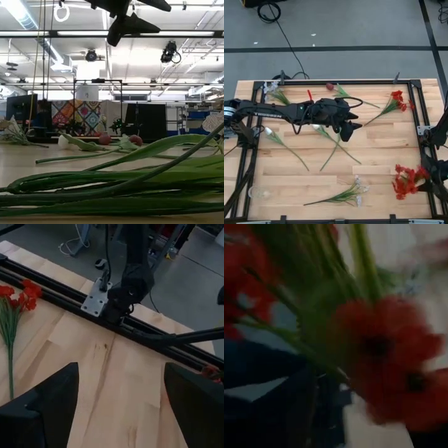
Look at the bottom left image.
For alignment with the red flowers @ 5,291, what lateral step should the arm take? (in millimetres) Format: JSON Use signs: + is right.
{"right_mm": -224}
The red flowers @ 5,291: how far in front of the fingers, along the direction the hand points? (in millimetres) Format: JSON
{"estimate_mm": 336}
